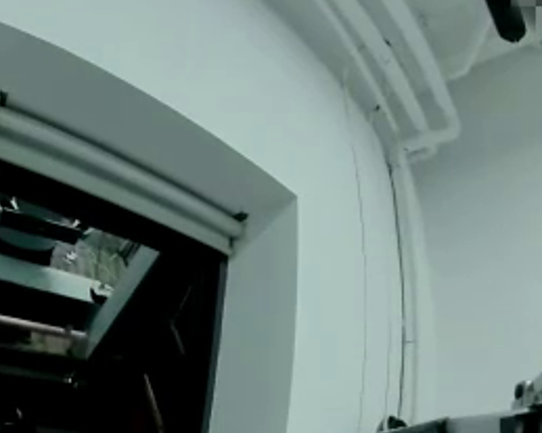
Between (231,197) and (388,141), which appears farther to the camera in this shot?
(388,141)

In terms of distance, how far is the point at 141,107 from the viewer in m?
0.60

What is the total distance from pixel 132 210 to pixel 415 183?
205.2 centimetres

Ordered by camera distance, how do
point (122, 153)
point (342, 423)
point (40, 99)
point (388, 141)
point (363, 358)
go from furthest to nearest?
point (388, 141) → point (363, 358) → point (342, 423) → point (122, 153) → point (40, 99)

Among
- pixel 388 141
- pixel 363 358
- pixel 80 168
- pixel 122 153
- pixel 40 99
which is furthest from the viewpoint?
pixel 388 141

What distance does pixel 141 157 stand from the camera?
28.42 inches

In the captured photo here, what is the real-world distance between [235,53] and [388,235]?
117.7cm

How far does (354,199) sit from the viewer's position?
54.38 inches

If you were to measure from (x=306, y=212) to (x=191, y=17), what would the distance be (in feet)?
2.02

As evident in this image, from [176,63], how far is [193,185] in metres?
0.30

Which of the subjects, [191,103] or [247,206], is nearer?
[191,103]

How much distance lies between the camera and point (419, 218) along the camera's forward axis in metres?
2.11

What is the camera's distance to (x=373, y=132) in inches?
81.98

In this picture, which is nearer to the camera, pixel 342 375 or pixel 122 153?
pixel 122 153

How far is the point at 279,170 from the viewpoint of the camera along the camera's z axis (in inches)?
34.95

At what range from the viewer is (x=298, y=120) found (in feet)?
3.71

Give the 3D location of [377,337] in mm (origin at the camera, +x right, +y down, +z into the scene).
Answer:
(456, 464, 1280)

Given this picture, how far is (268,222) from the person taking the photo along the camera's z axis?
3.057 feet

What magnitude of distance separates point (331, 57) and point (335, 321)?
139.8 cm

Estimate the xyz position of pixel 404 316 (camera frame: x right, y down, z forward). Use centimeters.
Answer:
(73.6, 49.2, 170.0)

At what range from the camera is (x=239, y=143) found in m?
0.77

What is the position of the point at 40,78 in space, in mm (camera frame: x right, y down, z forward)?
(-392, -288, 486)

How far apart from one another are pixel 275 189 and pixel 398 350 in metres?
1.16
